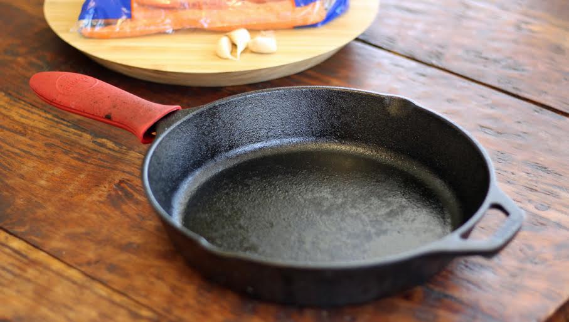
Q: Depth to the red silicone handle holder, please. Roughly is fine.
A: about 810 mm
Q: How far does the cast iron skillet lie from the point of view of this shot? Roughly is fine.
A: about 790 mm
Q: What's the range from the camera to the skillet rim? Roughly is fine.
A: about 619 mm
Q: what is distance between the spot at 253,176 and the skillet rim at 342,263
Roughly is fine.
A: about 205 mm
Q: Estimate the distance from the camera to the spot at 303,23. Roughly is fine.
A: about 999 mm
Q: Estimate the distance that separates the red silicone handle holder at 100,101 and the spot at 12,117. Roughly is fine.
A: about 148 mm
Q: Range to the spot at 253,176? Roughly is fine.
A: about 804 mm
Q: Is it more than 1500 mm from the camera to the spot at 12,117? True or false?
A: false
